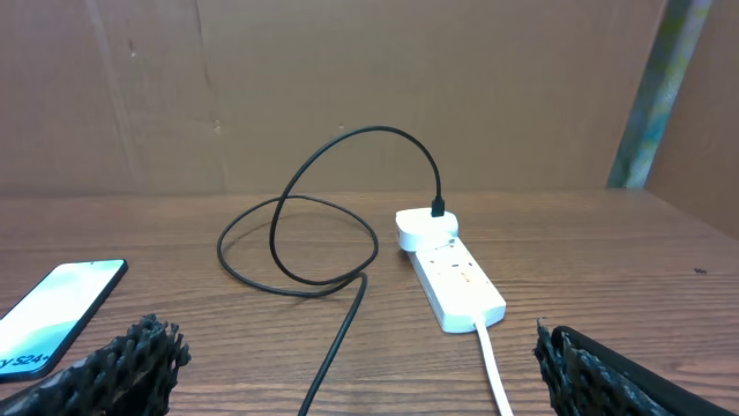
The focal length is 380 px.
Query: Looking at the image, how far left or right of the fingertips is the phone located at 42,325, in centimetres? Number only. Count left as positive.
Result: 29.5
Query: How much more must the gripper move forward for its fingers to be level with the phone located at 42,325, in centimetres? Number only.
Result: 18.7
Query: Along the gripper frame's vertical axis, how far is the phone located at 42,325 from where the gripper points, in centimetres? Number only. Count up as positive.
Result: -16.6
